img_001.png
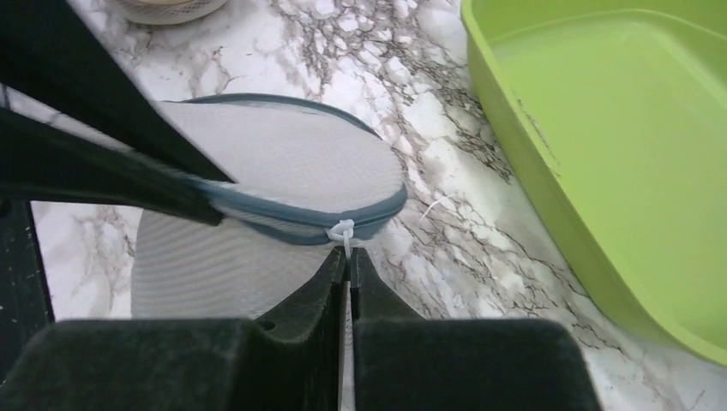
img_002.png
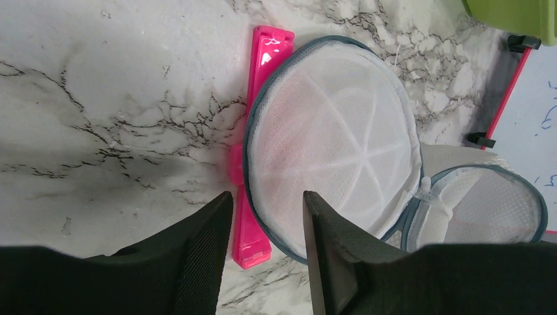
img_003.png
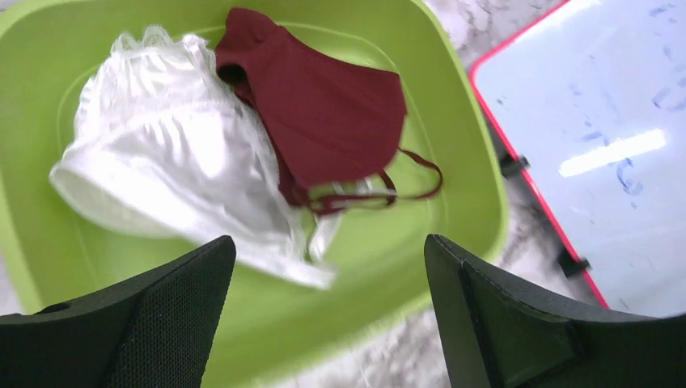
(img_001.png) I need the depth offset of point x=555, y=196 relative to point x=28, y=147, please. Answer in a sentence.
Point x=555, y=196 is 0.178 m farther back.
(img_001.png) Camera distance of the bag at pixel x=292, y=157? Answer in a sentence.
The bag at pixel x=292, y=157 sits about 0.170 m away.
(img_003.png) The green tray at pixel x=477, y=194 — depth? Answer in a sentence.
That's 0.340 m.
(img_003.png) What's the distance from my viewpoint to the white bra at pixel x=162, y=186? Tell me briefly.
Somewhere near 0.211 m.
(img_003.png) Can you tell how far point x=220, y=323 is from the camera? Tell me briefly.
0.284 m from the camera.
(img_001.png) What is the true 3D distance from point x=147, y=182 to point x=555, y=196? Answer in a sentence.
I'd say 0.243 m.
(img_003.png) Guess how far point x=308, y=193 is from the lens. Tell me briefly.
Close to 0.275 m.
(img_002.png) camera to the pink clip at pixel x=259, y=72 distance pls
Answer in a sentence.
The depth is 0.163 m.
